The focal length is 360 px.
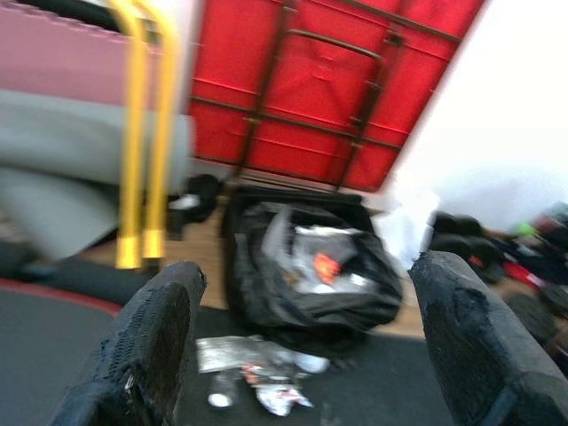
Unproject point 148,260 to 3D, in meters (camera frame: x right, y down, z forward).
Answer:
(-0.421, 0.147, 1.075)

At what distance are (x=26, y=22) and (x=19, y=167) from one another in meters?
0.423

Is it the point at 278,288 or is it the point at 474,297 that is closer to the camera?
the point at 474,297

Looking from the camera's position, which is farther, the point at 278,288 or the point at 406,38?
the point at 406,38

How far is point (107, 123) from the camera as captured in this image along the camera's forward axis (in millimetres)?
988

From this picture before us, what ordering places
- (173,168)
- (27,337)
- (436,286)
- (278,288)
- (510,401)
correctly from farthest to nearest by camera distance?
(173,168) > (278,288) > (27,337) > (436,286) > (510,401)

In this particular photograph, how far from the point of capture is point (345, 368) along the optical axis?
3.378 feet

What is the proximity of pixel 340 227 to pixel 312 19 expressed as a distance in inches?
25.74

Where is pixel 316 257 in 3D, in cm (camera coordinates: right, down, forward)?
(8.2, 14.0, 109.1)

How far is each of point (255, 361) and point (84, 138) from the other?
2.437 feet

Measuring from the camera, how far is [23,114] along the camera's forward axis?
89.6 centimetres

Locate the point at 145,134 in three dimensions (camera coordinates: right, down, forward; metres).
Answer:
(-0.409, -0.219, 1.018)

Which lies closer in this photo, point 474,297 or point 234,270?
point 474,297

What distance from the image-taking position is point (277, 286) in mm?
881

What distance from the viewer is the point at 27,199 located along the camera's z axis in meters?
0.923

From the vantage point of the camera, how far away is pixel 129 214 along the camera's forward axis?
3.504ft

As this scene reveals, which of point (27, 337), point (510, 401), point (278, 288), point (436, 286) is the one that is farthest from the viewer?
point (278, 288)

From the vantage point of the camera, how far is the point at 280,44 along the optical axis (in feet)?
3.661

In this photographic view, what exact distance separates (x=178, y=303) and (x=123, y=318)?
0.49 inches

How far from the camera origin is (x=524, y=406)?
0.201 feet

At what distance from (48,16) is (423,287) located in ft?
4.239

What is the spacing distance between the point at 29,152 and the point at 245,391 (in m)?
0.805

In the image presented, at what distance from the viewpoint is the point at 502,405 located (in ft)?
0.209
